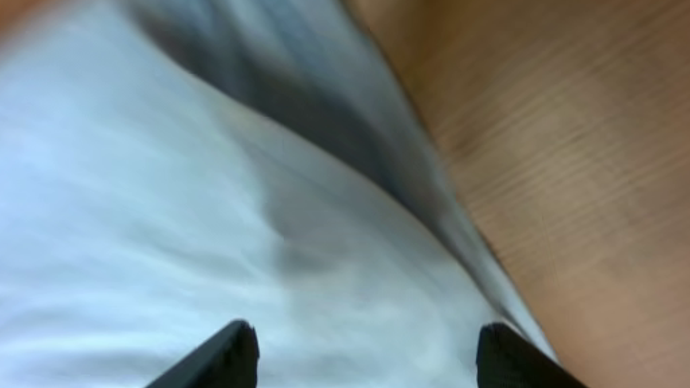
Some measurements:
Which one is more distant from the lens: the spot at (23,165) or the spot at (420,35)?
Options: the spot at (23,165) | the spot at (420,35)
the spot at (23,165)
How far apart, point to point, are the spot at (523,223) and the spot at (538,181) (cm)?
1.4 cm.
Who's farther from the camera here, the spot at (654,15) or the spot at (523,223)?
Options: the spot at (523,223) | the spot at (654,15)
the spot at (523,223)
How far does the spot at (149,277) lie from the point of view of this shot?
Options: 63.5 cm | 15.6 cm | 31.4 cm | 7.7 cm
15.6 cm
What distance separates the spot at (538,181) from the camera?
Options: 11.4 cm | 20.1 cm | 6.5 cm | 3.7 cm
11.4 cm
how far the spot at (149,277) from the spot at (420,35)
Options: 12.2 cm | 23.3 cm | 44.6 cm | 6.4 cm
12.2 cm
